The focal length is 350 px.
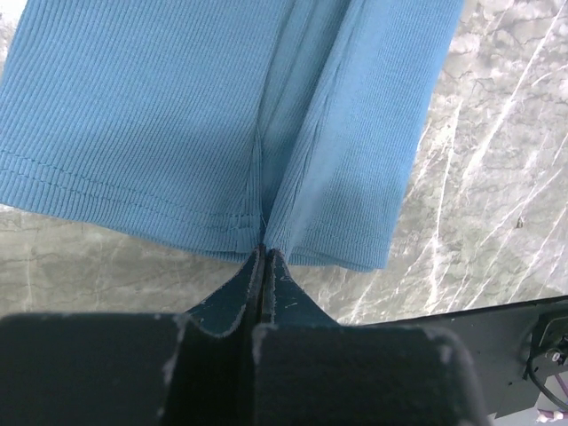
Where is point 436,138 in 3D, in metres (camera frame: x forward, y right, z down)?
(0.207, 0.092, -0.046)

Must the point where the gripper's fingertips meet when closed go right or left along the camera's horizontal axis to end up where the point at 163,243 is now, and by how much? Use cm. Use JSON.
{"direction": "left", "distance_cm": 4.8}

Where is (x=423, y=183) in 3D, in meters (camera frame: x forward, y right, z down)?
(0.214, 0.087, -0.020)

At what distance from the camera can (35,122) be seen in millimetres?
130

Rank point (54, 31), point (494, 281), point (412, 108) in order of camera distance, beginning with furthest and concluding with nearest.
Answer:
point (494, 281) → point (412, 108) → point (54, 31)

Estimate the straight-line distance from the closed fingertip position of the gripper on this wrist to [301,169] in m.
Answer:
0.04

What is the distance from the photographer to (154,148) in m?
0.15

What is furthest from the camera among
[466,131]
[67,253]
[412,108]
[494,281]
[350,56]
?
[494,281]

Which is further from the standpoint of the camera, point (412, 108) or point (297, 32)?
point (412, 108)

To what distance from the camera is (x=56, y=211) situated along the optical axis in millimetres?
137

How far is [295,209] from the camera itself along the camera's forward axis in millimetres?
168

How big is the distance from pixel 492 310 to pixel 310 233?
0.20 metres

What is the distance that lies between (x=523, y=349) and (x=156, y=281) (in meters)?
0.34

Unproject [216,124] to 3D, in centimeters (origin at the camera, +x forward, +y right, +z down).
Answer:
(15.3, -2.9, -4.0)

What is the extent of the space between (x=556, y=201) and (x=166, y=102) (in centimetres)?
30.4

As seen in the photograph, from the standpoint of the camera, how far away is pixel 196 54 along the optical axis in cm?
14.2

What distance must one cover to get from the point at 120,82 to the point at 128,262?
0.08 meters

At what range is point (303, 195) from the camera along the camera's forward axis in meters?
0.17

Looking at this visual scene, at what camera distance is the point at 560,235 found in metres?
0.30

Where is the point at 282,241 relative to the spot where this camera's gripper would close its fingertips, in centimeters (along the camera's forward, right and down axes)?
(1.8, 0.6, -0.5)

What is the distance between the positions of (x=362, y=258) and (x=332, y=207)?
0.115 ft

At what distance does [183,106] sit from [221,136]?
20mm

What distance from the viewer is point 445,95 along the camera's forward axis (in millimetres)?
201

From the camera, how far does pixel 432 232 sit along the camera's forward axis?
0.756 ft

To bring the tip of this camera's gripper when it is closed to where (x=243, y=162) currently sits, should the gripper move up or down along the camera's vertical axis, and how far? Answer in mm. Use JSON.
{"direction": "up", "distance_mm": 42}

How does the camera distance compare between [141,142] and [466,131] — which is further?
[466,131]

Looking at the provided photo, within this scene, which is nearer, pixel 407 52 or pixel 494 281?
pixel 407 52
